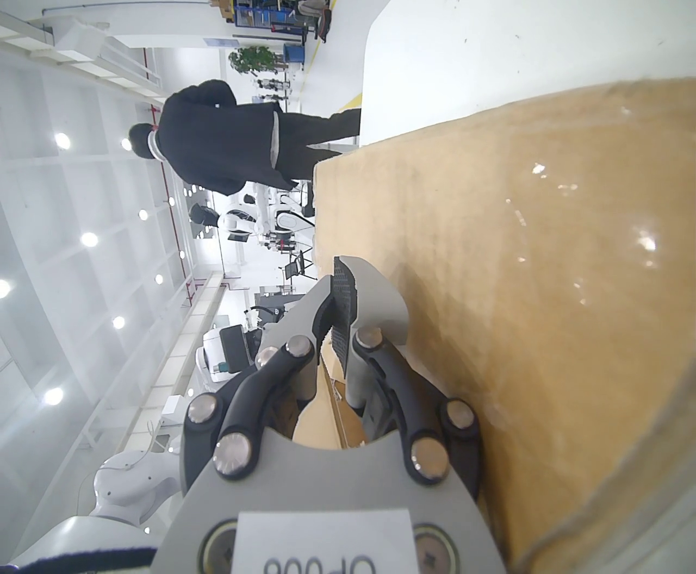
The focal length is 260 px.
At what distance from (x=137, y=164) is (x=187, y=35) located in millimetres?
2736

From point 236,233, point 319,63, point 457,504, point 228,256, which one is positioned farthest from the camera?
point 228,256

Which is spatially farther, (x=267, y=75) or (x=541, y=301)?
(x=267, y=75)

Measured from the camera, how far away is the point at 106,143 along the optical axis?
4.593 metres

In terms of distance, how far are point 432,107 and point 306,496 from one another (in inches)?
15.59

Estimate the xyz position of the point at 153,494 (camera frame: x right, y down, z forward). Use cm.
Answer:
(-34.9, 41.6, 45.8)

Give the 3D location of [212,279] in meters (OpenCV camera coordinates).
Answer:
(-3.465, 0.100, 7.178)

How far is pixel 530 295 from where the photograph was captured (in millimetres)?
69

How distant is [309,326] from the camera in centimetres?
9.5

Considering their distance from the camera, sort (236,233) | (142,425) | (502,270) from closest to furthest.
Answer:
(502,270) < (236,233) < (142,425)

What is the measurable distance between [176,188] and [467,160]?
25.736 feet

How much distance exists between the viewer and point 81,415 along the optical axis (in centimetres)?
399.4

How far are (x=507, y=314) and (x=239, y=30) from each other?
6156 mm

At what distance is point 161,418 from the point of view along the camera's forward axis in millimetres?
4850

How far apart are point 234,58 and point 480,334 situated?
6.840 meters

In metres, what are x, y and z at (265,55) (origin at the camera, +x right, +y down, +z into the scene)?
(-1.431, -4.352, 4.958)

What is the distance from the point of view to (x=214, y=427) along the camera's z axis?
67 millimetres

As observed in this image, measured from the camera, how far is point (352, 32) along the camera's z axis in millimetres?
2439

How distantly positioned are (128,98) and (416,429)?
7535 mm

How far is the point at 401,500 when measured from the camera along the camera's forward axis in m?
0.051

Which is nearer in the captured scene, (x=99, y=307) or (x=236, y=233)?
(x=236, y=233)

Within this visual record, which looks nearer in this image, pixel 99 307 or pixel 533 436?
pixel 533 436

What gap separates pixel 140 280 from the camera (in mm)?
5388
